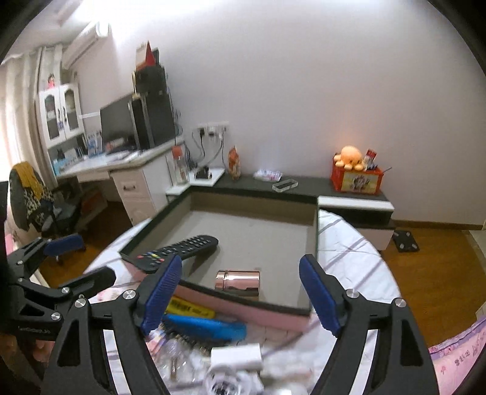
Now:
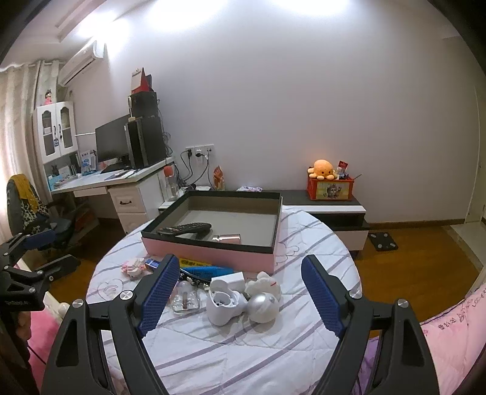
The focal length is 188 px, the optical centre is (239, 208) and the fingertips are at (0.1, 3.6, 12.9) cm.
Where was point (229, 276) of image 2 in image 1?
[237, 352]
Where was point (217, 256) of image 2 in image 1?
[224, 306]
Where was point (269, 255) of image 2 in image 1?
[302, 317]
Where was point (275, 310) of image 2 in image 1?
out of view
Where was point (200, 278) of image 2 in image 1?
[196, 338]
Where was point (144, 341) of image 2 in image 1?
out of view
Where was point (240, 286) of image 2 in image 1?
[253, 365]
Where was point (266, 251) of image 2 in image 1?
[297, 313]
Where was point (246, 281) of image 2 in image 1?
[264, 355]
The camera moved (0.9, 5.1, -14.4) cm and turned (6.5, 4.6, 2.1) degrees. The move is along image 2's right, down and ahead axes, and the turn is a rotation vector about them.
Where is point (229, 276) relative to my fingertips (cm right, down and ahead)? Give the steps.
In image 1: (237, 352)
Lens distortion: too large to triangulate
Estimated depth ≈ 26.9 cm
Right of the camera ≈ -1.5 cm
Down from the camera ≈ 10.3 cm
Offset = (right, down, depth) − fingertips = (-1.5, 10.3, 26.9) − (0.1, 3.6, 12.9) = (-1.6, 6.7, 14.0) cm
Between the fingers? no
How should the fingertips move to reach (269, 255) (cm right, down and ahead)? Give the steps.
In image 1: (302, 317)
Lens distortion: too large to triangulate
Estimated depth ≈ 29.3 cm
Right of the camera ≈ 4.9 cm
Down from the camera ≈ 7.6 cm
Offset = (right, down, depth) − fingertips = (4.9, 7.6, 29.3) − (0.1, 3.6, 12.9) = (4.8, 4.0, 16.4) cm
Between the fingers? no
